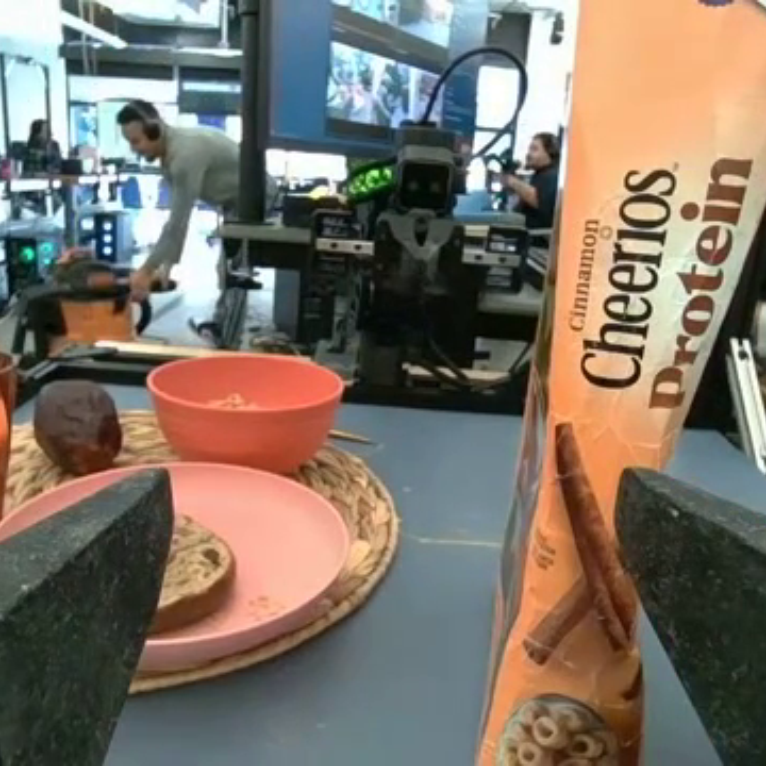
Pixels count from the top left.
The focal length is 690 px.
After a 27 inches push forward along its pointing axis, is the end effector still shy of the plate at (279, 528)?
No.
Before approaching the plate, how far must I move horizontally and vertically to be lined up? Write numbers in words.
Left two inches / down seven inches.
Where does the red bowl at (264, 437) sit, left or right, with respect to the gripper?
Left.
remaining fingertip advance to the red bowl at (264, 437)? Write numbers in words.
Fourteen inches.
